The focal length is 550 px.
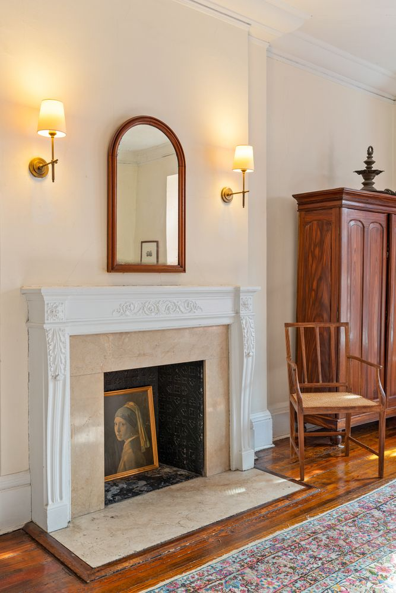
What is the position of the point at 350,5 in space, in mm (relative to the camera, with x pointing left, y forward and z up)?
(-1038, 3713, 1985)

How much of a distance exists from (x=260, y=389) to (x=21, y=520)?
6.33 feet

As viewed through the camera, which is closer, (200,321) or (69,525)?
(69,525)

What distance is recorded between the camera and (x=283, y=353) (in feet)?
14.3

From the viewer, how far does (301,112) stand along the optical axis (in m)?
4.45

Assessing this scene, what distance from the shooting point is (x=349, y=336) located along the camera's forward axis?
13.5ft

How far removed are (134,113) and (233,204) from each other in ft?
3.05

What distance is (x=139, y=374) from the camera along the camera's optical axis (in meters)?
3.56

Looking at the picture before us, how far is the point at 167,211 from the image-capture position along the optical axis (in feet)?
10.7

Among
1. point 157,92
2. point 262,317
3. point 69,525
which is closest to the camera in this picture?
point 69,525

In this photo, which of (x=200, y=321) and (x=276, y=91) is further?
(x=276, y=91)

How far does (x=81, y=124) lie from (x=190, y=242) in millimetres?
966

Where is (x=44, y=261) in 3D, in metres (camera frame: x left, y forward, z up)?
(0.79, 2.80, 0.18)

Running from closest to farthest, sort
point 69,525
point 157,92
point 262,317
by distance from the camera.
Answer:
point 69,525 → point 157,92 → point 262,317

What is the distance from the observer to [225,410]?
11.6 ft

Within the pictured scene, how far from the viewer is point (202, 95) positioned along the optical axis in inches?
137

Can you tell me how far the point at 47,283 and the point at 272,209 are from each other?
2075mm

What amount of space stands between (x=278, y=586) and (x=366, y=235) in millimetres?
2733

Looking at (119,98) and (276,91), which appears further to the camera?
(276,91)

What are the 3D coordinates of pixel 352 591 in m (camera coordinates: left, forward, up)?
(-0.62, 2.18, -1.18)

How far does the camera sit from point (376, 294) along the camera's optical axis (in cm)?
430

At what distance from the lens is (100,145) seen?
2986mm

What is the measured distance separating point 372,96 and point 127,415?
375cm
